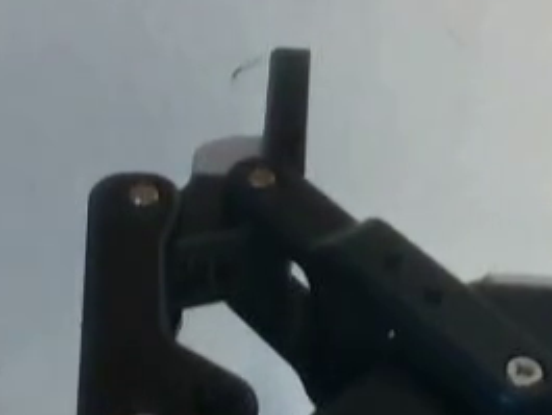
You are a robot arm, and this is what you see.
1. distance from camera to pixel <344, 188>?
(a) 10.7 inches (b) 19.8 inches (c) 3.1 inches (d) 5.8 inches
b
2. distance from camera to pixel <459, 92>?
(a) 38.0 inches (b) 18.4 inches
b
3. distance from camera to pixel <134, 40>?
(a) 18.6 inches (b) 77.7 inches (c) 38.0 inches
a
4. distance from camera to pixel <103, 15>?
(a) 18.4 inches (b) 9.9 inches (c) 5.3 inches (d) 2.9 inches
a
